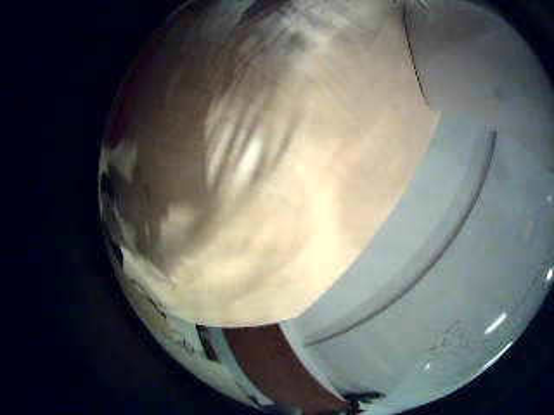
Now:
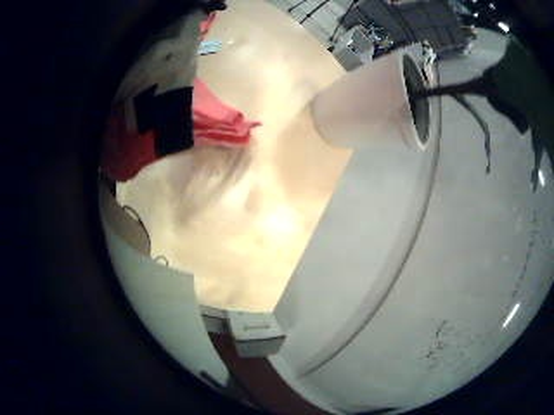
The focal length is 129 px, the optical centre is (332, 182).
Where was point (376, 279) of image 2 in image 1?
[405, 267]
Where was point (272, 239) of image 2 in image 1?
[306, 276]
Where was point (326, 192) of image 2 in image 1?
[400, 188]
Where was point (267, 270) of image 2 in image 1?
[296, 299]
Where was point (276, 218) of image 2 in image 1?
[313, 253]
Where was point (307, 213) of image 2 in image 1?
[366, 228]
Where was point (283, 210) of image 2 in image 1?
[328, 237]
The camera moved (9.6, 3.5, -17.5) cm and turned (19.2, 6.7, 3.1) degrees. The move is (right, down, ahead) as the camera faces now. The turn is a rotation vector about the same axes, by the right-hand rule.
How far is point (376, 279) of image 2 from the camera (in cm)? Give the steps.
Same point in image 1: (405, 267)
Lens distortion: too large to triangulate
Depth ≈ 55.0 cm
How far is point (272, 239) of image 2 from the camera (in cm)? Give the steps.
Same point in image 1: (306, 276)
Lens distortion: too large to triangulate
Depth ≈ 26.7 cm
